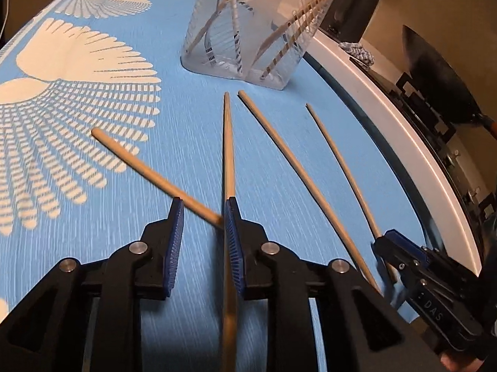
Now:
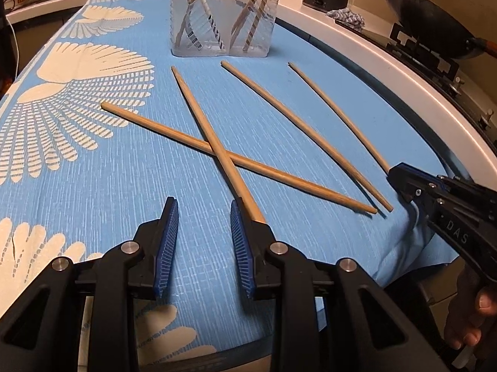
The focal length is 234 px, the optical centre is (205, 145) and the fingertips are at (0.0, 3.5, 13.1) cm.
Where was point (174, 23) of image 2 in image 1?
[192, 27]
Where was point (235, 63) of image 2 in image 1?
[253, 95]
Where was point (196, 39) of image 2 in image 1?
[211, 50]
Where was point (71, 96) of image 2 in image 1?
[54, 105]
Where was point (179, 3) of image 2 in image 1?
[205, 3]
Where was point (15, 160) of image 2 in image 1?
out of view
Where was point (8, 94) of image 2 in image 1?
out of view
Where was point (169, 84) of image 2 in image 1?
[178, 114]
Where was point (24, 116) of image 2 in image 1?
out of view
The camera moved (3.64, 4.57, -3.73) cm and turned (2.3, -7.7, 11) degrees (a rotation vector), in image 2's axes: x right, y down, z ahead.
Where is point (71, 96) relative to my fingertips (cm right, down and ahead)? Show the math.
Match in image 1: (54, 105)
Lens distortion: too large to triangulate
Depth ≈ 20.1 cm
Right of the camera ≈ -13.3 cm
Down from the camera ≈ -4.9 cm
Offset = (right, down, depth) - fingertips = (-13.3, -4.9, 20.1) - (0.0, 3.5, 13.1) = (-13.3, -8.4, 7.0) cm
If I closed now, would that point be between the fingertips? no
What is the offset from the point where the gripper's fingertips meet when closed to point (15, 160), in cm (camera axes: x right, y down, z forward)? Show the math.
Match in image 1: out of view, so can't triangulate
Depth ≈ 13.2 cm
Right of the camera ≈ -14.2 cm
Down from the camera ≈ 1.1 cm
Offset = (right, down, depth) - fingertips = (-14.2, 1.1, 13.2) - (0.0, 3.5, 13.1) = (-14.2, -2.4, 0.1) cm
If I closed now, would that point be between the fingertips? no
